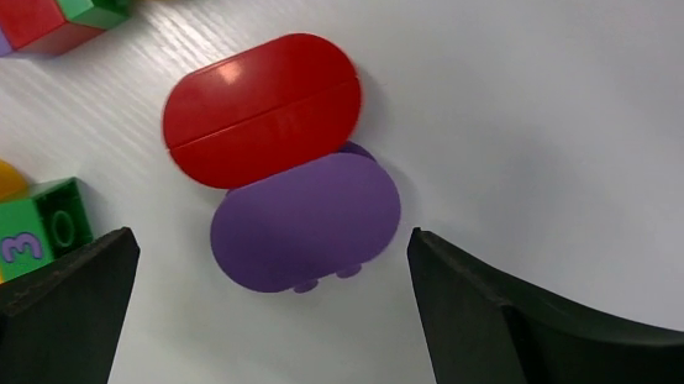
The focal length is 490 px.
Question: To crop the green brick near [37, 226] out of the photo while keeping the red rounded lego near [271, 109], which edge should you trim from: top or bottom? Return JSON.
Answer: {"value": "bottom"}

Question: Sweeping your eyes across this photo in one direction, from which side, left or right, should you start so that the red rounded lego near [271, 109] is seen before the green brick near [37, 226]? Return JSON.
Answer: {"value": "right"}

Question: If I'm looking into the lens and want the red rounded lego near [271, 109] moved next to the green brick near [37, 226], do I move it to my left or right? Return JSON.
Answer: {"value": "right"}

